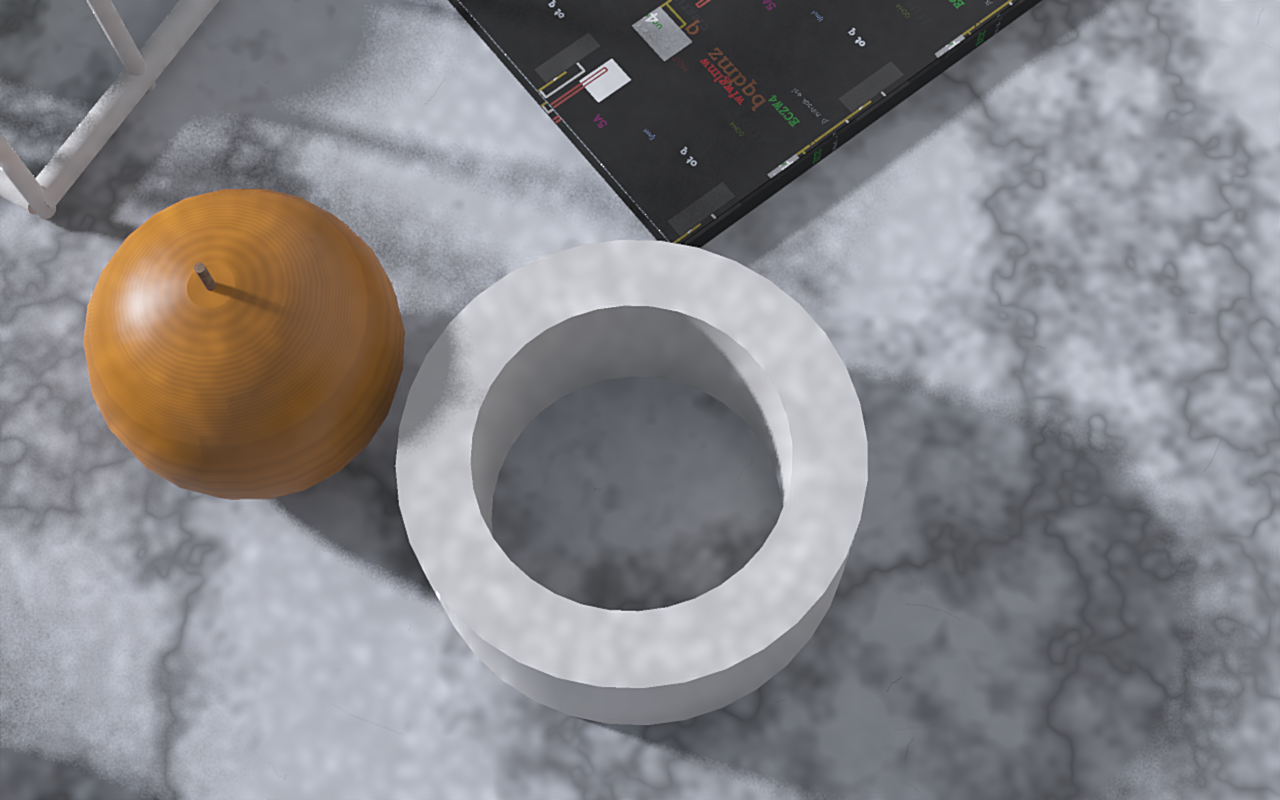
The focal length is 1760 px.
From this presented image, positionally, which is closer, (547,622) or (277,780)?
(547,622)

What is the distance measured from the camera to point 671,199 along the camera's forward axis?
1.577ft

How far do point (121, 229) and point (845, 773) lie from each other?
247mm

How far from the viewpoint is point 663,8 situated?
502 millimetres

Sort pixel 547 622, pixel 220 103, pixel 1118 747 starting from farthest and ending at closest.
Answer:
1. pixel 220 103
2. pixel 1118 747
3. pixel 547 622

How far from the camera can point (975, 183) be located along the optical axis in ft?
1.61

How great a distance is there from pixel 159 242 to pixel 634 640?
0.478 feet

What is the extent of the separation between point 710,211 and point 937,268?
64mm

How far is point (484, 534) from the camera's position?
409 mm

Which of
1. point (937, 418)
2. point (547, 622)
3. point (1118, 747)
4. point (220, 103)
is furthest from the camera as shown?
point (220, 103)

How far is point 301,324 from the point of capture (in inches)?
16.07

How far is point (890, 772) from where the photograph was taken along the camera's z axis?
1.428ft

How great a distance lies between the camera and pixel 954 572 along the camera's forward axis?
452mm

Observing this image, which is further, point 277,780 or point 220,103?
point 220,103

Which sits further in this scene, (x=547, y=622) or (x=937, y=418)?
(x=937, y=418)

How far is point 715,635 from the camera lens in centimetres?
39.9

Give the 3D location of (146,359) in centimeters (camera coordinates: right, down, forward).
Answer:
(-11.4, -0.9, 40.6)

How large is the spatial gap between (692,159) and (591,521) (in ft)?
0.34

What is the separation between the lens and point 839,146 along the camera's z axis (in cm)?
49.5

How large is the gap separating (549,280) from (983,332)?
123mm

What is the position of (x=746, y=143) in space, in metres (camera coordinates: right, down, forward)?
(0.029, -0.071, 0.486)

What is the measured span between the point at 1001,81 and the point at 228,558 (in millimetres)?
252

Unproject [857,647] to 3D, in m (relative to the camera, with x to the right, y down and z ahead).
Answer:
(0.055, 0.063, 0.446)
